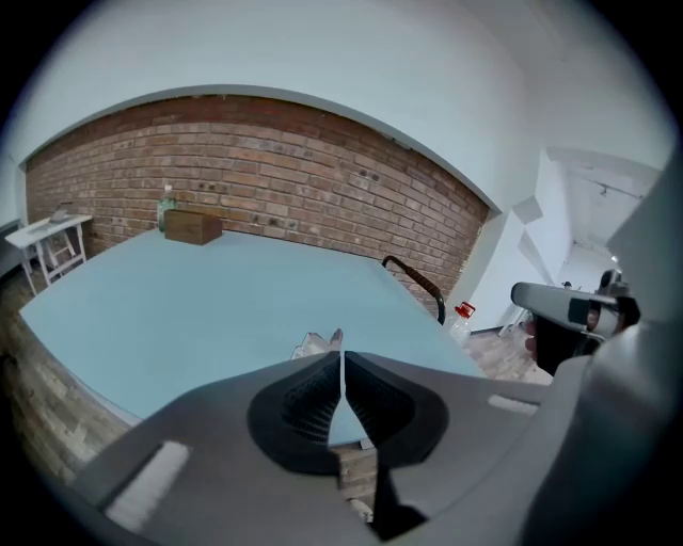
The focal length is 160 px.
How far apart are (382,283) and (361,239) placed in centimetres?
32.8

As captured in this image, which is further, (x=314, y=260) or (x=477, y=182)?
(x=477, y=182)

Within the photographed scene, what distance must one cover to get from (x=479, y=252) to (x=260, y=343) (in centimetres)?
153.3

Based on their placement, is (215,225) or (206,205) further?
(206,205)

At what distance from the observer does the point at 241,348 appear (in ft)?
0.743

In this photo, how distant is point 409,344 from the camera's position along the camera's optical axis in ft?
1.145

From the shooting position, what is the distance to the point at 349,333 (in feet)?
1.114

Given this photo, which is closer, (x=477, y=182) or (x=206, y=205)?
(x=206, y=205)

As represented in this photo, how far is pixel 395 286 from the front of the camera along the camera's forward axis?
65.2cm

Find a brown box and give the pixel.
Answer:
(192, 226)

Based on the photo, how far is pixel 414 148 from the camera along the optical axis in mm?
658

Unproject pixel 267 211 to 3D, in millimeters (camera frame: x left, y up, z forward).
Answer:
(353, 290, 707)

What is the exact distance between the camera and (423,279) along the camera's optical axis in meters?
0.583

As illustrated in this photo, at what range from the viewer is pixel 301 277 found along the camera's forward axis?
50.2 cm

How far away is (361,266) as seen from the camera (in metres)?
0.765

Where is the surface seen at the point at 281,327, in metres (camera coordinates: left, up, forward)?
(0.117, -0.111, 0.295)

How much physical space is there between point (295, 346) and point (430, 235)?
1045 mm

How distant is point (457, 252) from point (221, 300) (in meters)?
1.429
